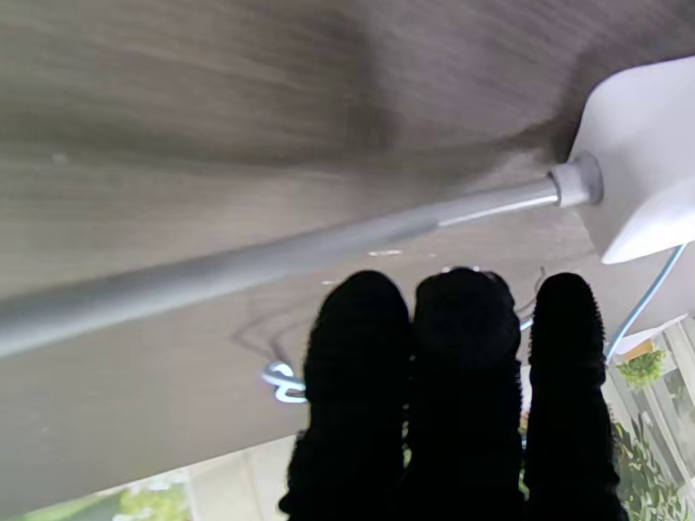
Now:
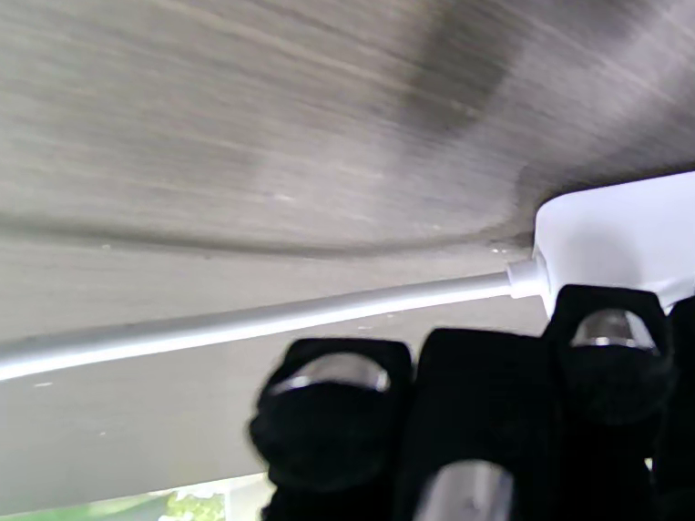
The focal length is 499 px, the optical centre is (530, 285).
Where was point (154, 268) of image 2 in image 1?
[122, 191]
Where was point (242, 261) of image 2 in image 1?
[240, 179]
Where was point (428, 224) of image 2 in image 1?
[469, 120]
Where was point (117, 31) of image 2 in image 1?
out of view
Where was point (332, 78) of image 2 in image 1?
out of view
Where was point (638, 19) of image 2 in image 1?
out of view
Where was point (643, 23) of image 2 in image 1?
out of view
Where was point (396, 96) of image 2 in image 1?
out of view
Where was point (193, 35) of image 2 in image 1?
out of view
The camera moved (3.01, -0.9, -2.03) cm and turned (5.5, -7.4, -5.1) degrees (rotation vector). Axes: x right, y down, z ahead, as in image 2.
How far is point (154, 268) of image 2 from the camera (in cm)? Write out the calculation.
Same point in image 1: (122, 191)
Lens distortion: small
Corrected for the turn = (122, 191) rotated by (-5.5, 7.4, 5.1) degrees = (231, 216)
Disparity in x = 231 - 154 = 77 px
Pixels from centre = 231 - 530 = -299 px
Depth = (focal length × move right - pixels from centre × move ahead) / disparity = (499 × 3.01 - (-299) × (-2.03)) / 77 = (1501.99 - 606.97) / 77 = 895.02 / 77 = 11.6 cm
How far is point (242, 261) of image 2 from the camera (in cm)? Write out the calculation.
Same point in image 1: (240, 179)
Lens distortion: small
Corrected for the turn = (240, 179) rotated by (-5.5, 7.4, 5.1) degrees = (332, 213)
Disparity in x = 332 - 242 = 90 px
Pixels from centre = 332 - 530 = -198 px
Depth = (focal length × move right - pixels from centre × move ahead) / disparity = (499 × 3.01 - (-198) × (-2.03)) / 90 = (1501.99 - 401.94) / 90 = 1100.05 / 90 = 12.2 cm
